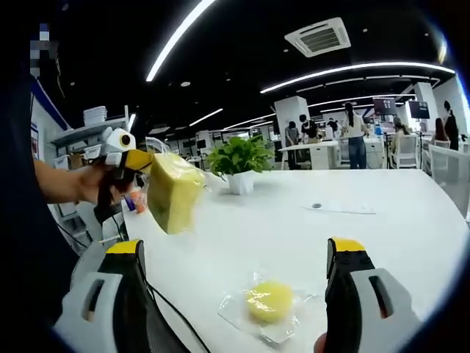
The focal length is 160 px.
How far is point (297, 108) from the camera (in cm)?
503.5
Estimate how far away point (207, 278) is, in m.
0.305
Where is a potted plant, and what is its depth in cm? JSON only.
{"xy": [240, 157], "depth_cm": 80.1}
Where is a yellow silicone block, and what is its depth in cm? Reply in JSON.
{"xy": [177, 182], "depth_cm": 15.3}
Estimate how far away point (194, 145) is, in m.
6.012
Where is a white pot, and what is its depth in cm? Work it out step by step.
Position in the image: (240, 183)
Edges: (229, 186), (252, 181)
Apparent size = sqrt((252 - 229)^2 + (186 - 181)^2) = 24 px
Physical size: about 13.8 cm
Distance from the camera = focal length * physical size / apparent size = 160 * 13.8 / 24 = 92.0 cm
